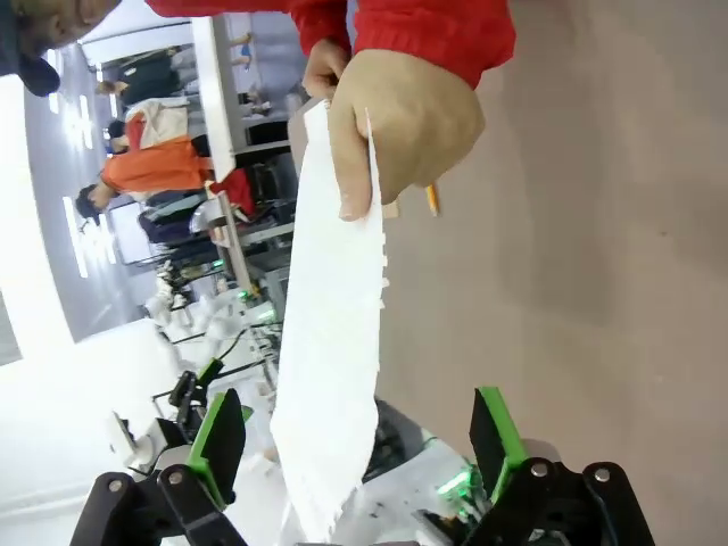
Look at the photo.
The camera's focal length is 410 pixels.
Please report the distance between the lens and the point at 44,113. Roughly is fine.
327 centimeters.
Depth-wise, which is further back, the point at 648,221 or the point at 437,339?
The point at 437,339.
What's the z-distance of the point at 689,196 from the camera? Roughly is fine.
20 centimeters.
Which is nearer to us in this shot, the point at 523,60 or the point at 369,482?
The point at 523,60.
